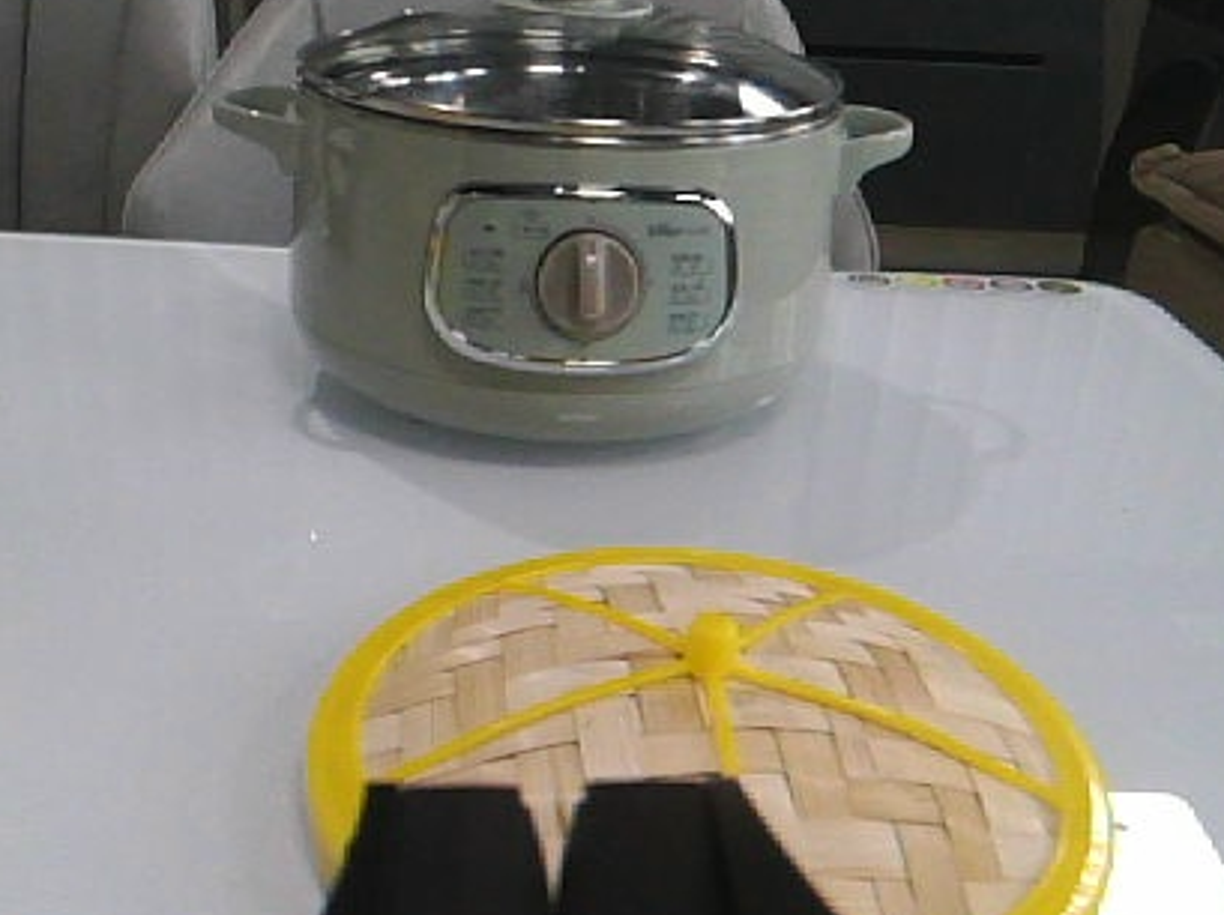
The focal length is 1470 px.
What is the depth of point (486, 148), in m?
0.558
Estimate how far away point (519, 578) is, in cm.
48.6
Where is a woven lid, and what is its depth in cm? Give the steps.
Position in the image: (923, 781)
Opposite edges: (352, 655), (1105, 863)
Span in the image = sqrt((1105 - 352)^2 + (863 - 655)^2) = 781 px
Actual span: about 21.6 cm
Distance = focal length * actual span / span in the image = 1470 * 21.6 / 781 = 40.7 cm
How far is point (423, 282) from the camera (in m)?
0.583
